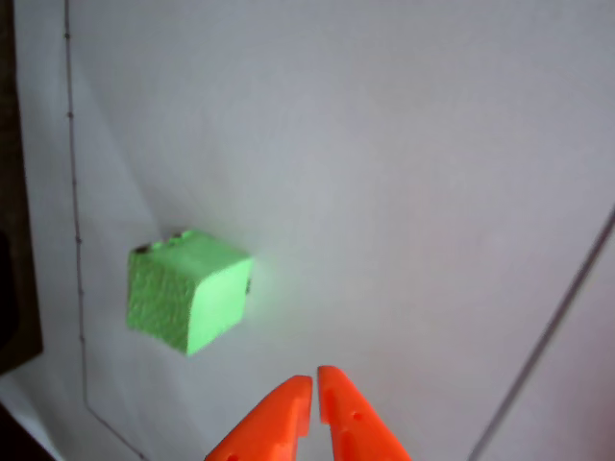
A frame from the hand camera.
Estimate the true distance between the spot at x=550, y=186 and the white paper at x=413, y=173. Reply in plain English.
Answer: The vector from the spot at x=550, y=186 to the white paper at x=413, y=173 has a length of 3.1 centimetres.
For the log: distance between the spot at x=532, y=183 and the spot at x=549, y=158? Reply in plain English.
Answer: A straight line from the spot at x=532, y=183 to the spot at x=549, y=158 would be 0.6 centimetres long.
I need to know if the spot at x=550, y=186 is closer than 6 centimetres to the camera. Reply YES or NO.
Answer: NO.
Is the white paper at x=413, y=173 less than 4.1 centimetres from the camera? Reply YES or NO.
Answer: NO.
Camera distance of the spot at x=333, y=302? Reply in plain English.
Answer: From the viewpoint of this photo, the spot at x=333, y=302 is 11.6 centimetres away.
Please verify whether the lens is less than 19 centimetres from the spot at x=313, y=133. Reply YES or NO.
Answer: YES.
